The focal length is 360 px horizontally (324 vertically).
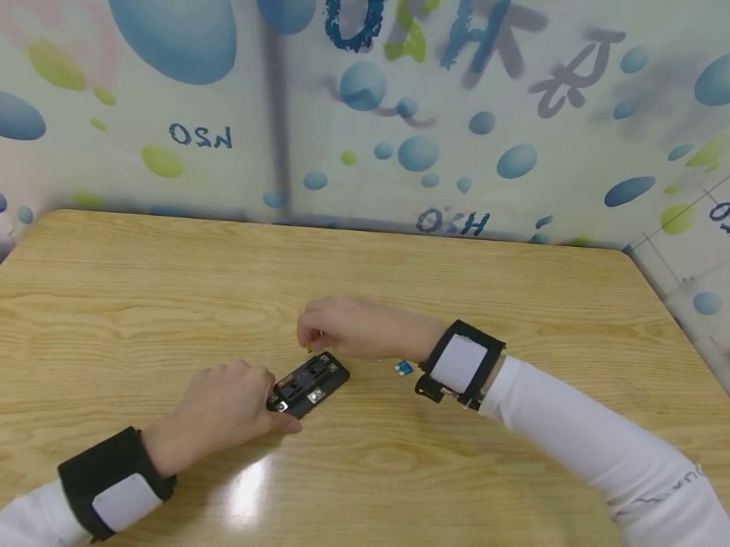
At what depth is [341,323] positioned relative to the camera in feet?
1.12

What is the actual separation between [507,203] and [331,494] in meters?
0.53

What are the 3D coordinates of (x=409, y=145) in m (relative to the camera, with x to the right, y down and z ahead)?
(0.064, -0.206, 0.521)

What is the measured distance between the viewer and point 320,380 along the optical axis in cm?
41.6

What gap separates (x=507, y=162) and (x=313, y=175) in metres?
0.29

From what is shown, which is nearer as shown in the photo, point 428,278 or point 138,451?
point 138,451

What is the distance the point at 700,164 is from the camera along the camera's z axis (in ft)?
1.72

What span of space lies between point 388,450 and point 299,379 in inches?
5.11

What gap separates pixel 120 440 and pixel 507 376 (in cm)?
30.9

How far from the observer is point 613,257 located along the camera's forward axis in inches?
25.97

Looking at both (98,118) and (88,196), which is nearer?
(98,118)

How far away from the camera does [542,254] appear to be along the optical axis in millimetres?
645

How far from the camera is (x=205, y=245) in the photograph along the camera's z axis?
0.55m

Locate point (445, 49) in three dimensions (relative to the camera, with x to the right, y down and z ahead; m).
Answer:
(0.092, -0.284, 0.411)

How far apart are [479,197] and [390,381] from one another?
1.183ft

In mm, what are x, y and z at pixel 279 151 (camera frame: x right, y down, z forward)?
(-119, -189, 503)

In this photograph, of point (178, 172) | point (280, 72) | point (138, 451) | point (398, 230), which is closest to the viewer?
point (138, 451)

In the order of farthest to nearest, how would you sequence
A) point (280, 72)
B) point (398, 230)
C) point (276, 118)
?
point (398, 230)
point (276, 118)
point (280, 72)

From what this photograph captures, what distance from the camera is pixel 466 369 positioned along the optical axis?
1.004ft

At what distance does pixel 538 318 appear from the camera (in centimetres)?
54.4

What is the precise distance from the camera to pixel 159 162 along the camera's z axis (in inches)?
20.04

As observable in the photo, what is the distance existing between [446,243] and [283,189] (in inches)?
11.58
